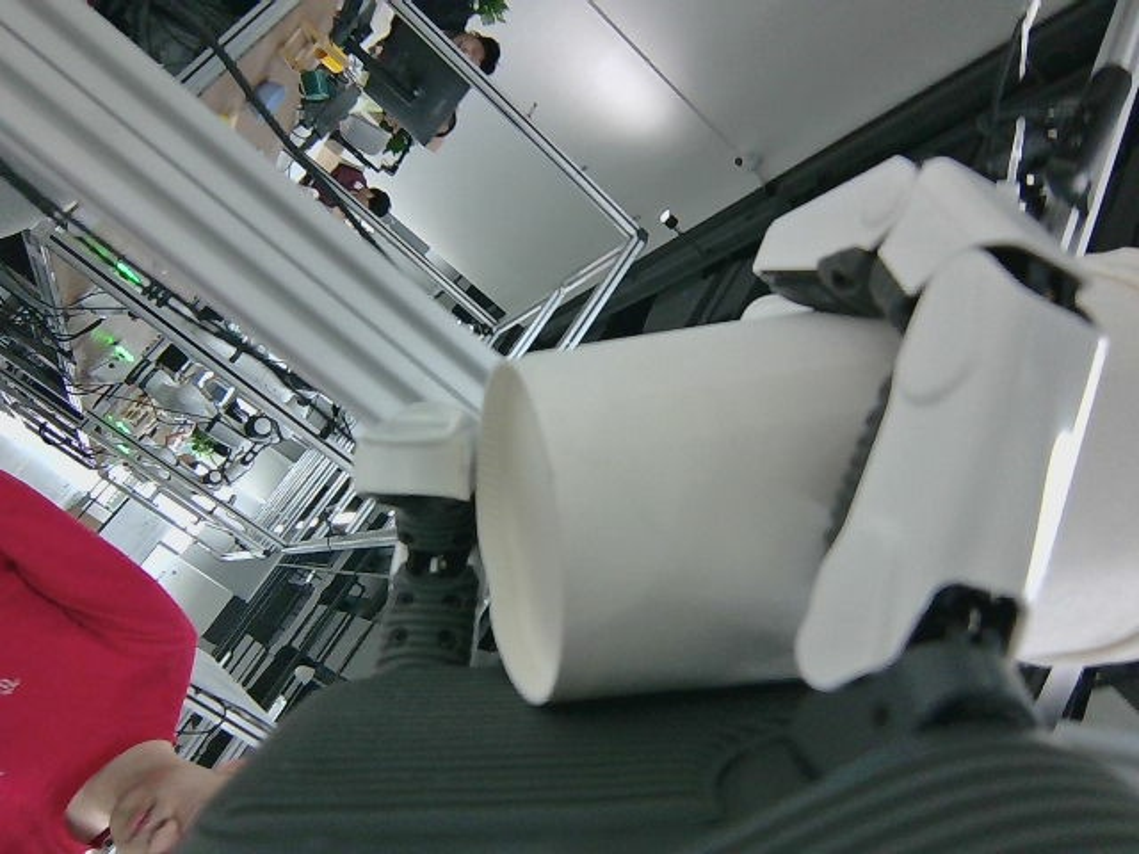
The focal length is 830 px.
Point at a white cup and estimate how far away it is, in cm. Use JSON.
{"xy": [662, 470], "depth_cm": 10.5}
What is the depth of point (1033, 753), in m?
0.074
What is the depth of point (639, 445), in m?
0.106
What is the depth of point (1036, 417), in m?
0.083
